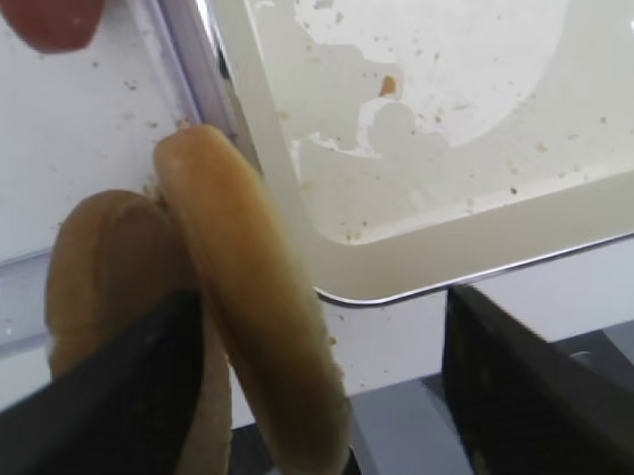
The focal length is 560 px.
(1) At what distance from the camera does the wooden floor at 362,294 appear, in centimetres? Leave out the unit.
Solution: Not in view.
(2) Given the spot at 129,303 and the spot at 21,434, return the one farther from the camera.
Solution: spot at 129,303
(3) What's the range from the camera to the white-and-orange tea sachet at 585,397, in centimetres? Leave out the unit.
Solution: White-and-orange tea sachet not found.
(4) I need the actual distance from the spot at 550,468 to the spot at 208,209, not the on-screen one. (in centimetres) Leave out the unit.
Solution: 7.0
